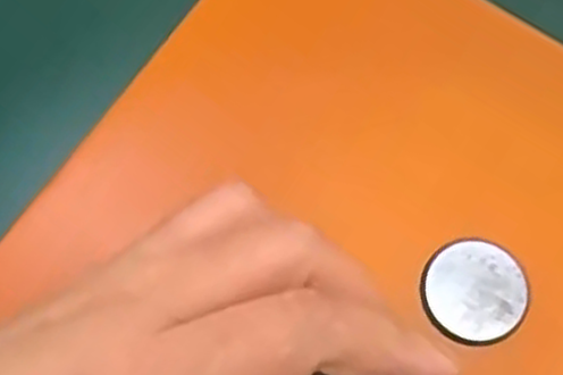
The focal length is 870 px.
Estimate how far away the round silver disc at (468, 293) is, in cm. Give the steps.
Edges: (419, 293), (530, 293)
Real span: about 3.1 cm
Span in the image = 530 - 419 = 111 px
Depth = focal length * real span / span in the image = 870 * 3.1 / 111 = 24.3 cm
